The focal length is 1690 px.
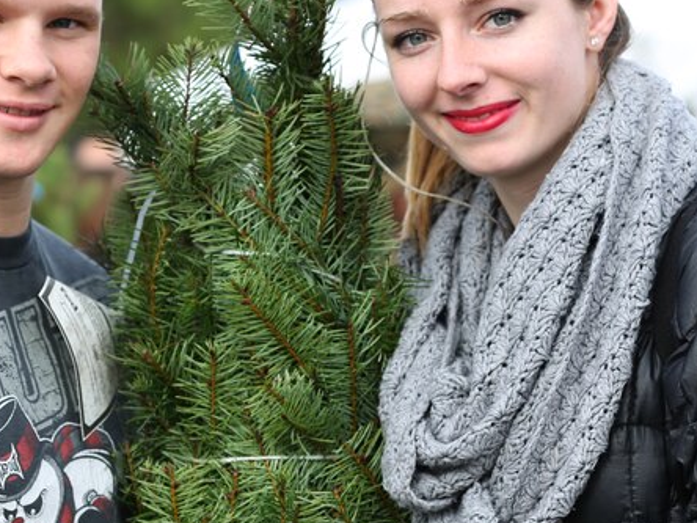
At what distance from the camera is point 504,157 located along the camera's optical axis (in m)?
2.15

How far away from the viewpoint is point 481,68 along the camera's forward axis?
6.94 ft

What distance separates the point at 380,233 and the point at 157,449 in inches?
16.4

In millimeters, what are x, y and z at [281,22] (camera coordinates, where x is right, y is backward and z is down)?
(-88, -2240, -312)

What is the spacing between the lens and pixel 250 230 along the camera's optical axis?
221 cm

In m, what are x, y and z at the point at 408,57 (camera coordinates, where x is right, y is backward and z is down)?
(0.08, -2.19, -0.26)

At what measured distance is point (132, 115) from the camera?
7.70 ft

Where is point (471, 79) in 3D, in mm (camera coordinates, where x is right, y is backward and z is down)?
(151, -2115, -223)

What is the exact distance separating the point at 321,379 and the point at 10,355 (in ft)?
1.32

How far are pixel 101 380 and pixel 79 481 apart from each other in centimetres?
16

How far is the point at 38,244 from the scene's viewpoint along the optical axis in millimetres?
2380

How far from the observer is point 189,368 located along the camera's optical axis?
221 cm

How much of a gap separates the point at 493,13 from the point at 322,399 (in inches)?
20.8

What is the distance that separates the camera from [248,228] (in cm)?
222

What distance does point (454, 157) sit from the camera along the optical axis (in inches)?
89.4

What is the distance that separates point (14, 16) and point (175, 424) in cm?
57

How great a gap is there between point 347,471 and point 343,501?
45 millimetres

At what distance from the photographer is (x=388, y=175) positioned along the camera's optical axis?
7.65ft
